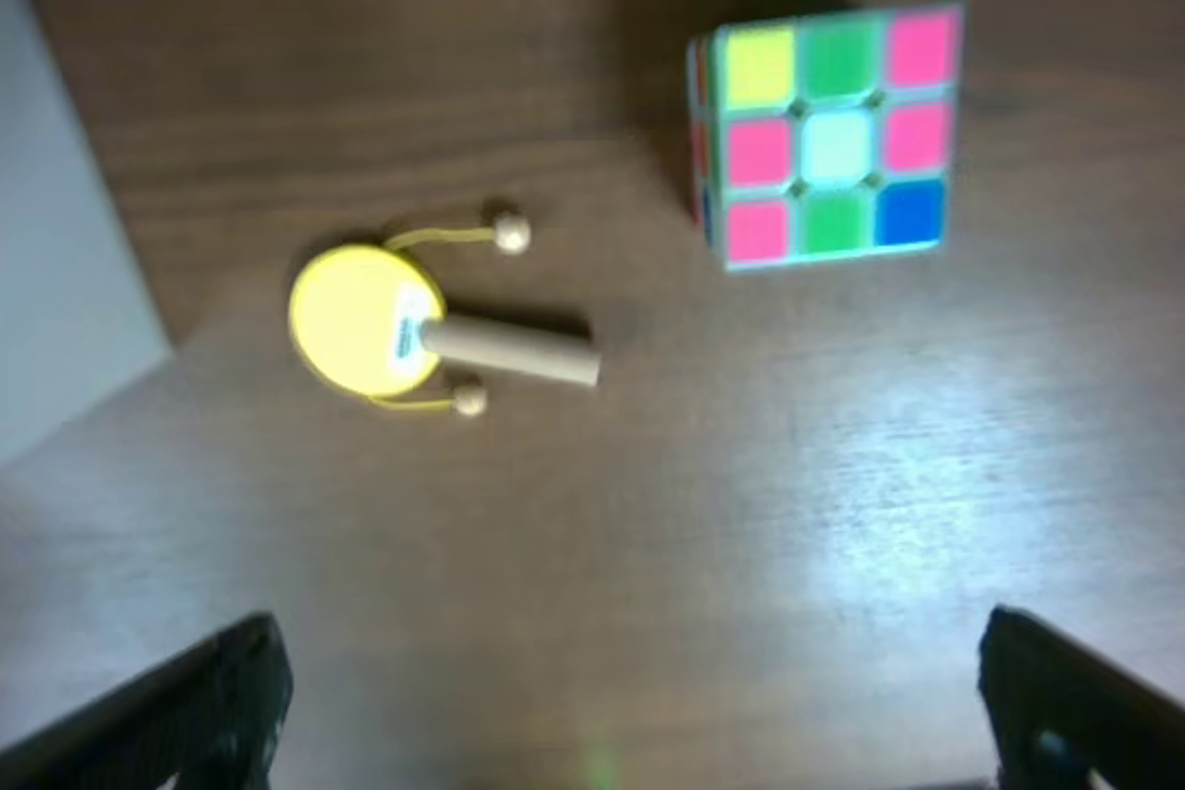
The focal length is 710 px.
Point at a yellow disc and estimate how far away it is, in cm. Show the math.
Pixel: (367, 297)
Edges: (358, 390), (372, 246)
Span in the image = √((372 − 358)² + (390 − 246)²) = 145 px
Real span ≈ 5.0 cm
Distance = focal length × real span ÷ span in the image = 710 × 5.0 ÷ 145 = 24.5 cm
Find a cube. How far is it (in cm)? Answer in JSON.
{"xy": [821, 91], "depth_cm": 16.8}
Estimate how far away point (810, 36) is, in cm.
16.4
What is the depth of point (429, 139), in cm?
22.4
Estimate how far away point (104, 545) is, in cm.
27.7
